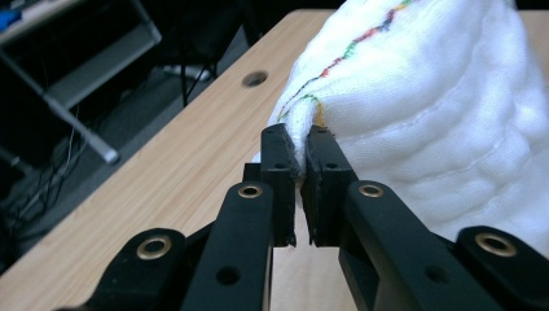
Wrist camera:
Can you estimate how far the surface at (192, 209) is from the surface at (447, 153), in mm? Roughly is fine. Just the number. 293
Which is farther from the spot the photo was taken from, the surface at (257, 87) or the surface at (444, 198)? surface at (257, 87)
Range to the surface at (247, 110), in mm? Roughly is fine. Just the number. 450
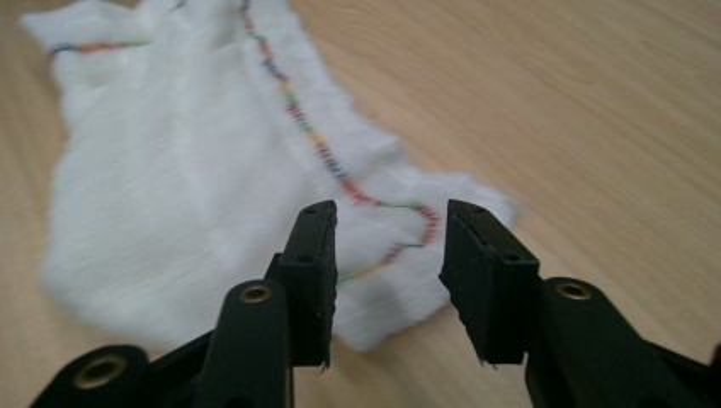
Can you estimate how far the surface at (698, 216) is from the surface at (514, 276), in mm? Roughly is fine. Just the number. 163
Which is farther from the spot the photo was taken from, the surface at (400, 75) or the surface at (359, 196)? surface at (400, 75)
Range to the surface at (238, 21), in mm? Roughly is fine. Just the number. 213
